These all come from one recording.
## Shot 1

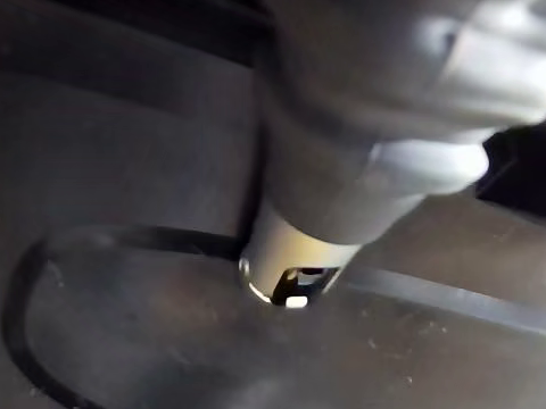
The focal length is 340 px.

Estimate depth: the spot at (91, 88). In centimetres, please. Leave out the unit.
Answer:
10.8
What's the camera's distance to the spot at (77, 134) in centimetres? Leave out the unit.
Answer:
11.4
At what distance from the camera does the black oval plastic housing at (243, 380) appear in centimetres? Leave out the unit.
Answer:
12.3
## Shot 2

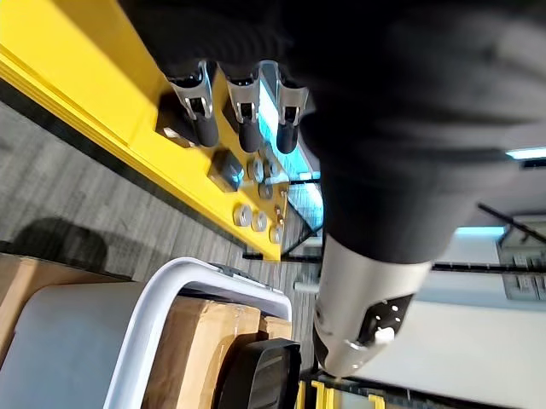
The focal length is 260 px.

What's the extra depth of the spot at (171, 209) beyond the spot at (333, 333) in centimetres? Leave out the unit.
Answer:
77.4
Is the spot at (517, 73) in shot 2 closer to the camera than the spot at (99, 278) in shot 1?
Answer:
yes
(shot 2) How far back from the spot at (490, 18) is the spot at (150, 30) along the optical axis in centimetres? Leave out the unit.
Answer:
3.5
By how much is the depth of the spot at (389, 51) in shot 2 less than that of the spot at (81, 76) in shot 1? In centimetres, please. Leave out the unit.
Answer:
5.8
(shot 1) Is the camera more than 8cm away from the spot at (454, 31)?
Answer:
no
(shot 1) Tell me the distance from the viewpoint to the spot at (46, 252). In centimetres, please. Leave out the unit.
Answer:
11.7
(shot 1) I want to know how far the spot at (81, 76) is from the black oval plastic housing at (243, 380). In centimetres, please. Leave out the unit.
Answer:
11.4
